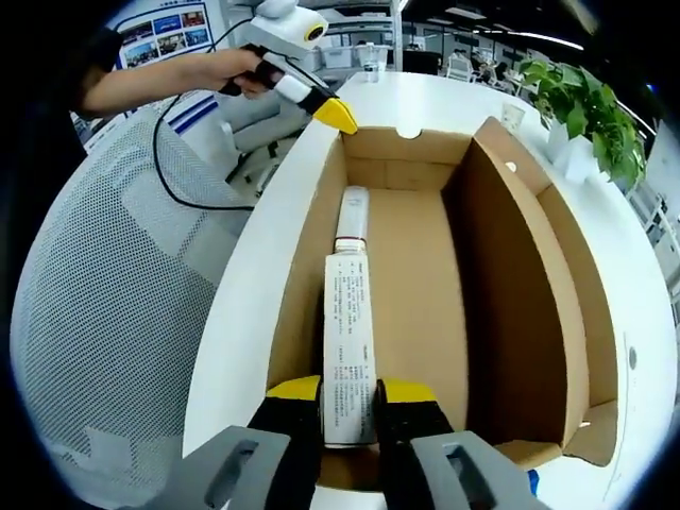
> need width of the white carton at (347,321)
Just about 2.5 centimeters.
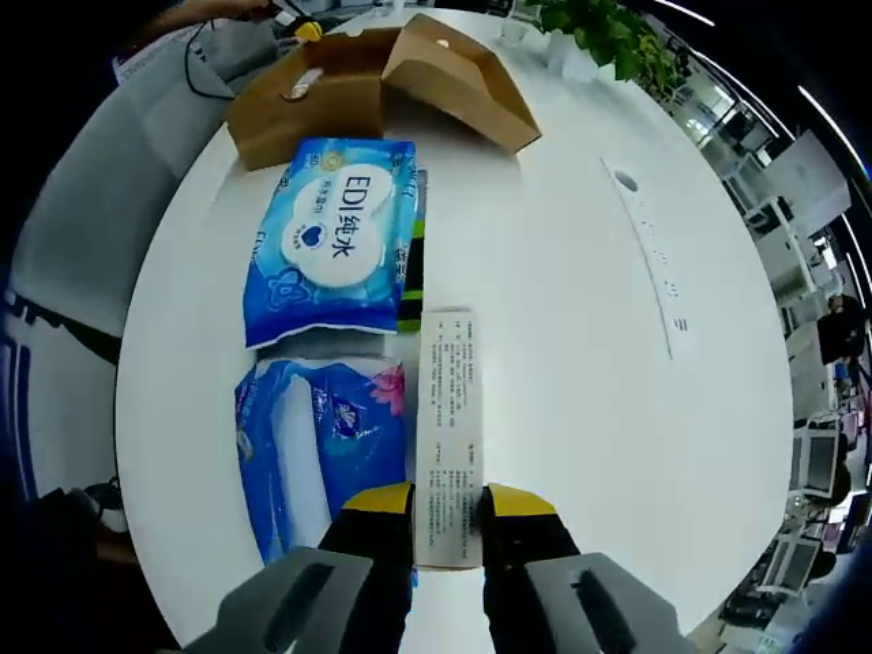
> need width of the box at (450,462)
Just about 2.7 centimeters.
